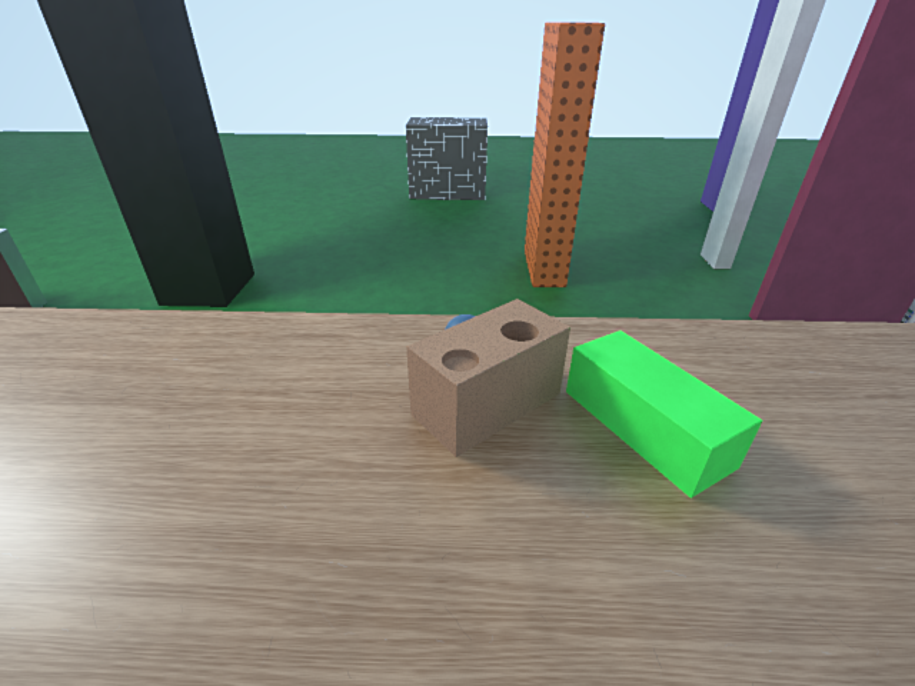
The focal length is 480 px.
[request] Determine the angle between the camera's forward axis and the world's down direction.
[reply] 56 deg
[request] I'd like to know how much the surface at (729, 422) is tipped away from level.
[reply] 0 deg
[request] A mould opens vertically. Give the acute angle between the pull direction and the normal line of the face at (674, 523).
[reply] 0 deg
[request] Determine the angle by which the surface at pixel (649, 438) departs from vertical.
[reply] 0 deg
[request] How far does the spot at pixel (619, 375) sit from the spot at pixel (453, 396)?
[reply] 13cm
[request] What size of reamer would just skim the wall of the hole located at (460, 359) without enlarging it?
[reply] 3cm
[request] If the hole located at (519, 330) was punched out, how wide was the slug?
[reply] 3cm
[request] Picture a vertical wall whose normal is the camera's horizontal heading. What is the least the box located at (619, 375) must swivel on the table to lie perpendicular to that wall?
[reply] 30 deg
